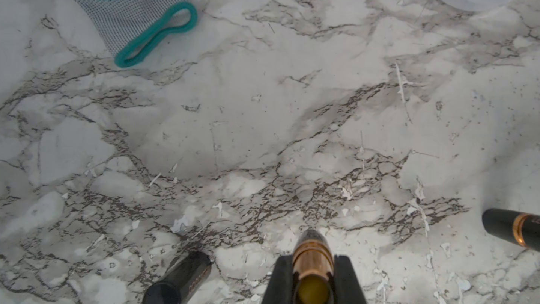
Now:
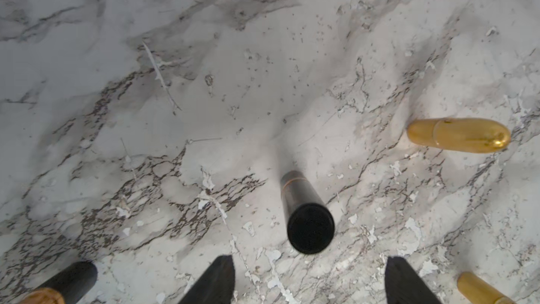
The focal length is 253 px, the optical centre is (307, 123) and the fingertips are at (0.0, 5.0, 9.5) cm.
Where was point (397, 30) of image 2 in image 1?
out of view
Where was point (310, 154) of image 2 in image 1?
[513, 198]
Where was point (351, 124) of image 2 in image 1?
out of view
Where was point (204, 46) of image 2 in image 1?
[441, 77]
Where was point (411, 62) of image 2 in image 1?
out of view
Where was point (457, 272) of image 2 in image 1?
out of view
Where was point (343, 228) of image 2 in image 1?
[534, 283]
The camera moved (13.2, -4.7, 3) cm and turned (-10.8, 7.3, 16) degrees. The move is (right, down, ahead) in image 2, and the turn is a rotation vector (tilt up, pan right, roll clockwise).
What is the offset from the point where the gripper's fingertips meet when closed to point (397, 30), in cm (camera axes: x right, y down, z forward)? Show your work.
Same point in image 1: out of view, so can't triangulate
Depth by eye ~ 19.1 cm
Right of the camera ~ 6.8 cm
Down from the camera ~ -6.6 cm
From the fingertips = (right, down, depth) - fingertips = (6.8, -6.6, 19.1) - (0.0, 5.0, 9.5) = (6.8, -11.6, 9.6) cm
Between the fingers? no
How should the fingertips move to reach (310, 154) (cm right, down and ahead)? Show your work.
Same point in image 1: (513, 198)
Lens distortion: small
Corrected for the turn = (513, 198) rotated by (10.8, -7.3, -16) degrees = (467, 96)
Shift in x = 467 - 310 = 157 px
Pixels from centre = 467 - 307 = 160 px
Depth = (focal length * move right - pixels from centre * move ahead) / shift = (253 * 13.2 - 160 * 3) / 157 = (3339.6 - 480) / 157 = 2859.6 / 157 = 18.2 cm
Right of the camera = (x - centre x) * depth / focal length = (310 - 307) * 18.2 / 253 = 0.2 cm
Down from the camera = (y - centre y) * depth / focal length = (154 - 123) * 18.2 / 253 = 2.2 cm
From the fingertips = (right, down, depth) - fingertips = (0.2, 2.2, 18.2) - (0.0, 5.0, 9.5) = (0.2, -2.8, 8.7) cm
Between the fingers? no
